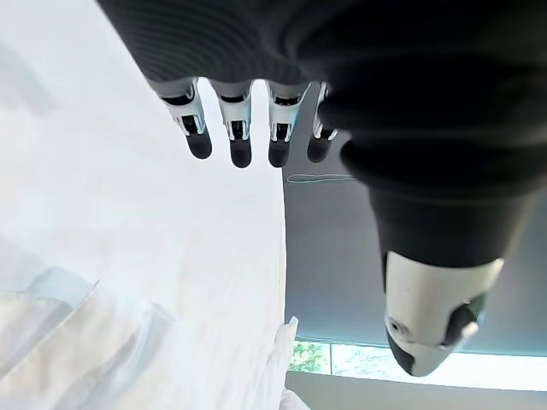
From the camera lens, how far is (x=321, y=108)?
75mm

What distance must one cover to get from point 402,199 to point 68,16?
19.1 cm

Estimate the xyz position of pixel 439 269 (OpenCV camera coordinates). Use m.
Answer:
(0.054, 0.017, 0.091)

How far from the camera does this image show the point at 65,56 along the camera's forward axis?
0.139 metres

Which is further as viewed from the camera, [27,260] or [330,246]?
[330,246]

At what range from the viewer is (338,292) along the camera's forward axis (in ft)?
4.637

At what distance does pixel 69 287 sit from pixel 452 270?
0.568 feet

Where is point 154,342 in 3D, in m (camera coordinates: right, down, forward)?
(-0.090, 0.088, 0.192)

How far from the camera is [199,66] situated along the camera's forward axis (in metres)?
0.084

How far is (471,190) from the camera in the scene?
0.062 meters

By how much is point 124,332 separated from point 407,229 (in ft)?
0.548

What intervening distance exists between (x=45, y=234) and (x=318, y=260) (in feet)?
4.350

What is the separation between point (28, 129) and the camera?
0.407 ft

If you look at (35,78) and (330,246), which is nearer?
(35,78)

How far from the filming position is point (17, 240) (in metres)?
0.118

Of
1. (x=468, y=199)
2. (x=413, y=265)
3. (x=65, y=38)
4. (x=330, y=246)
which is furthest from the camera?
(x=330, y=246)

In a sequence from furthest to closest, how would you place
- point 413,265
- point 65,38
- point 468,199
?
1. point 65,38
2. point 413,265
3. point 468,199

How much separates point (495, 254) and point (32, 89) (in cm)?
20.2

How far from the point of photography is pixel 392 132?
2.37 inches

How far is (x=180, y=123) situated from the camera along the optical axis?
145mm

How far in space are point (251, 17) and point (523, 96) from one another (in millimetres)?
59

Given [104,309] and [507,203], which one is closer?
[507,203]

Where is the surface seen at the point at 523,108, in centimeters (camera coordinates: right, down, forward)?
(4.8, -2.2, 5.2)
